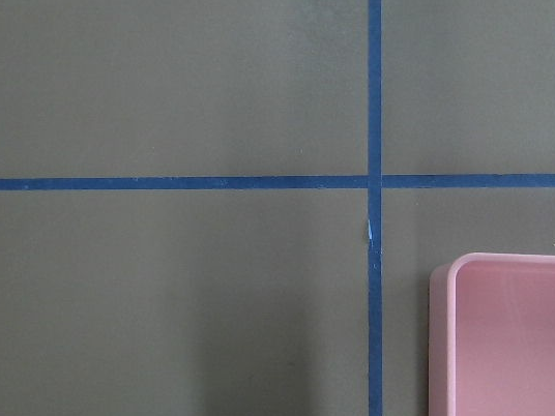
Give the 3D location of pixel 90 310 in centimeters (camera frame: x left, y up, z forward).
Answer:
(15.1, -8.3, 38.5)

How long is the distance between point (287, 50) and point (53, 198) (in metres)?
0.229

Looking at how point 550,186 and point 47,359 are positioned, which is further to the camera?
point 47,359

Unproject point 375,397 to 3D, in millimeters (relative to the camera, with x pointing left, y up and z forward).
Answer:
(-72, -140, 353)

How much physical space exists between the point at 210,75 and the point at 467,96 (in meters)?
0.201

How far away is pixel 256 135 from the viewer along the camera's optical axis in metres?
0.382

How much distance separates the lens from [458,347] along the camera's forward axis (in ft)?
1.141

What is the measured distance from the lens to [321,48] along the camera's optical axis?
38.1 cm

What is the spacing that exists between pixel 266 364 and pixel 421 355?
0.116 m

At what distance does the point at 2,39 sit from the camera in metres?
0.417

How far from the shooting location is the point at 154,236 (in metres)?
0.385

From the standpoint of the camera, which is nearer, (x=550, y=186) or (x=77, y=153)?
(x=550, y=186)

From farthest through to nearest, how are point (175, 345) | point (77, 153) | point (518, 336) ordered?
point (77, 153) > point (175, 345) > point (518, 336)

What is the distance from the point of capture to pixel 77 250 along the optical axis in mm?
391

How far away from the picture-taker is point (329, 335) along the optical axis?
36.1 centimetres

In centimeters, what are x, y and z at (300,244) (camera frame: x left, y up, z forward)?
(-1.8, -2.8, 37.0)

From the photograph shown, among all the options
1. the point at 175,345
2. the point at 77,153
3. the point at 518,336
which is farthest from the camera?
the point at 77,153

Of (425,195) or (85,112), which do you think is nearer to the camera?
(425,195)

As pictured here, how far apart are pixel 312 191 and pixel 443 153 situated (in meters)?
0.103

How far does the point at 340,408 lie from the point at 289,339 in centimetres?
6.2

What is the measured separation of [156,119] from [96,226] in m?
0.101

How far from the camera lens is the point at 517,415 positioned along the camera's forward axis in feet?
1.109

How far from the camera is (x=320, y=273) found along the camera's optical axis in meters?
0.366
